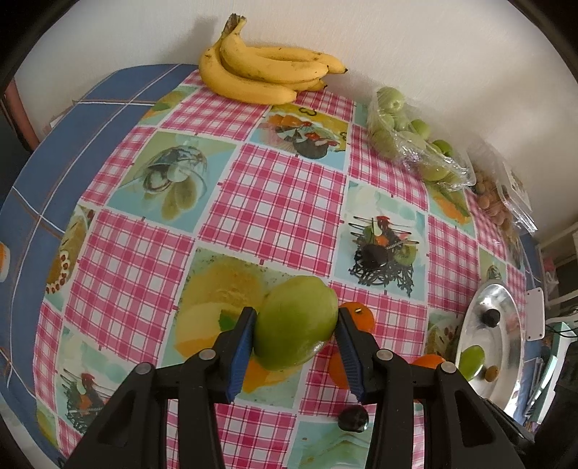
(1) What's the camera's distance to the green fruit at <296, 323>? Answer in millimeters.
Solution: Approximately 95mm
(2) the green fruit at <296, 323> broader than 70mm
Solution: No
